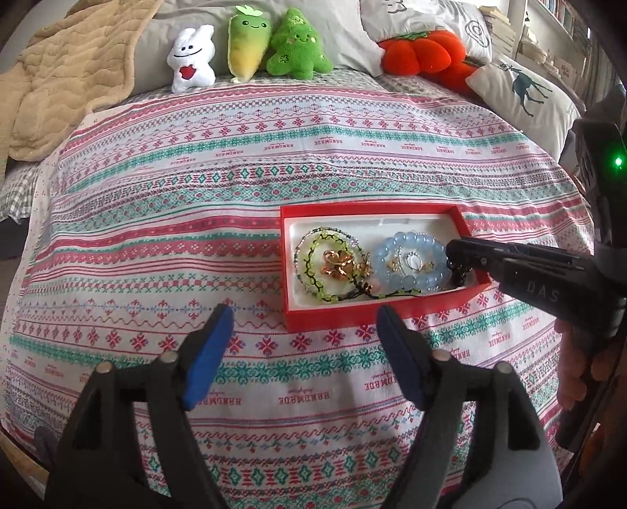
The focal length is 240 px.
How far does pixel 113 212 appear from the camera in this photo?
240mm

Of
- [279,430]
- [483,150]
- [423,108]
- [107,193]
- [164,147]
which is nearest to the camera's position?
[279,430]

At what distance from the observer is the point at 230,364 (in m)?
0.16

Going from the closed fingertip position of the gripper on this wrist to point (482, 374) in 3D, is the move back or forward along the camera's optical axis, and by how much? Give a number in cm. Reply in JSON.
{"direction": "back", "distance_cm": 7.0}

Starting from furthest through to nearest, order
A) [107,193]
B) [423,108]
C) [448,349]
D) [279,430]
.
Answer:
[423,108] → [107,193] → [448,349] → [279,430]

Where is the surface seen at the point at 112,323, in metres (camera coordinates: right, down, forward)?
(-0.171, 0.069, 0.158)

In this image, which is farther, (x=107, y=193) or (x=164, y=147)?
(x=164, y=147)

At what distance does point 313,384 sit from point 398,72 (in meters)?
0.83

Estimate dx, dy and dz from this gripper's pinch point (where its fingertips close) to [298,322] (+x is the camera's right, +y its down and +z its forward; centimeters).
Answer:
(-0.3, 1.9, 3.7)

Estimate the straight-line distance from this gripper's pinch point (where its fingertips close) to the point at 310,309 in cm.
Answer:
2.1

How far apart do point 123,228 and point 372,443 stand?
1.101ft

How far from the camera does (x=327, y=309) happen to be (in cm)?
15.0

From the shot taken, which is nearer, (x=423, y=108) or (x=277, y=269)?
(x=277, y=269)

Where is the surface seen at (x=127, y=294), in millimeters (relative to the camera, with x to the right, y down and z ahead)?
(-165, 45, 180)

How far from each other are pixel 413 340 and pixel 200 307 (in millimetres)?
165

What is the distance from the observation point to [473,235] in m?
0.25

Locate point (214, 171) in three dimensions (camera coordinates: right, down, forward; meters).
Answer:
(-0.107, -0.092, 0.270)

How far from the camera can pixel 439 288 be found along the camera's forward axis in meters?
0.17

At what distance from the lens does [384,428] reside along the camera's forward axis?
14.4 cm

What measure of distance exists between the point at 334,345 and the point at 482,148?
1.468ft

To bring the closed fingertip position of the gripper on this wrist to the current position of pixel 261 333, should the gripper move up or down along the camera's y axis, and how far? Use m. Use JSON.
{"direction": "down", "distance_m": 0.037}

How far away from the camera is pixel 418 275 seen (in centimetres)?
18.4

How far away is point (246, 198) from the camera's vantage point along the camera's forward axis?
25.3 cm

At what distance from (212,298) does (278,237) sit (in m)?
0.09

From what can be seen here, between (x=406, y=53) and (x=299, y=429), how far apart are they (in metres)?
0.88

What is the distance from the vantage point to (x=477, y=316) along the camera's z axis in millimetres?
196

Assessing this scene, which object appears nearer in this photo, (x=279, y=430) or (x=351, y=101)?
(x=279, y=430)
